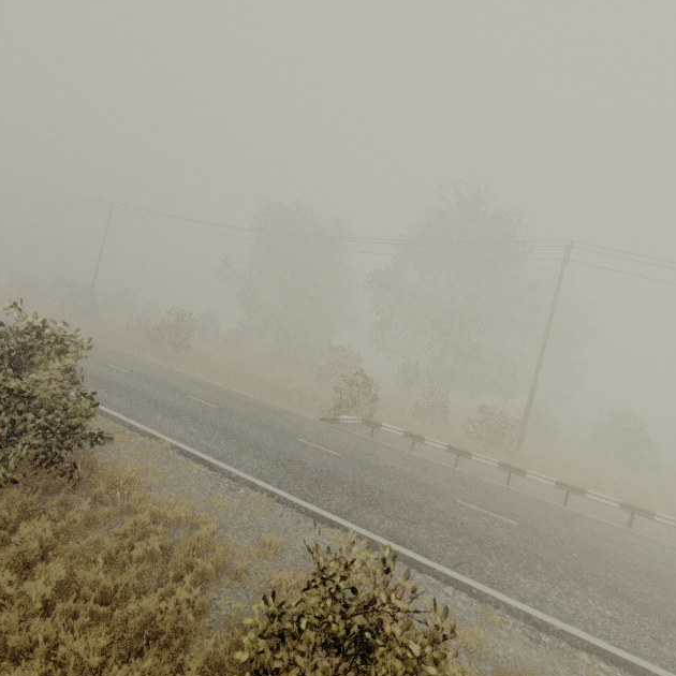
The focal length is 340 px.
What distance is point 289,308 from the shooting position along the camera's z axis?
31777mm

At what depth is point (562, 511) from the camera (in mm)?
12002

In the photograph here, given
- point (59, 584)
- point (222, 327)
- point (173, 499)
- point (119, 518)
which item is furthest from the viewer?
point (222, 327)

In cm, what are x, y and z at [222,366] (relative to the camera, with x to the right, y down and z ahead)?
(-824, 206, 2457)

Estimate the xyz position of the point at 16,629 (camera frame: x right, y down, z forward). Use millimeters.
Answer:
(-4057, 3684, 4334)

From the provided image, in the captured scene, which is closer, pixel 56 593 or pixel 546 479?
pixel 56 593

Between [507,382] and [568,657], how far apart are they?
869 inches

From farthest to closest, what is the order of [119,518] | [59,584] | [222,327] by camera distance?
[222,327] → [119,518] → [59,584]

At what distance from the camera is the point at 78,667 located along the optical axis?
171 inches

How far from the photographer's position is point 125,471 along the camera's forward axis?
795 centimetres

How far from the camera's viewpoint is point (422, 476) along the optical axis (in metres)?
12.1

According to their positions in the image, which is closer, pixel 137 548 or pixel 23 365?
pixel 137 548

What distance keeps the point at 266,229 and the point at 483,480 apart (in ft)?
88.5

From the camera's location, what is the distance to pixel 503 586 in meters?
7.22

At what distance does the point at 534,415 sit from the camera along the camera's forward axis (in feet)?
79.6

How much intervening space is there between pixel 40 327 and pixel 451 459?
15.4 m

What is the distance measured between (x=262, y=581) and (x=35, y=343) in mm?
6712

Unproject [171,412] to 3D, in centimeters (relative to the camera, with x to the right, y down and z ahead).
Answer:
(-628, 282, 1293)

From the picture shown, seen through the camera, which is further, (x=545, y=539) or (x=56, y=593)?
(x=545, y=539)

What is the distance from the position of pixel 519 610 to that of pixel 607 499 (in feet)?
27.8

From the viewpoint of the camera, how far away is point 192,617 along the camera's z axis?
485 centimetres

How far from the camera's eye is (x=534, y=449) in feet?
69.7

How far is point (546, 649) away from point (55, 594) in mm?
8026
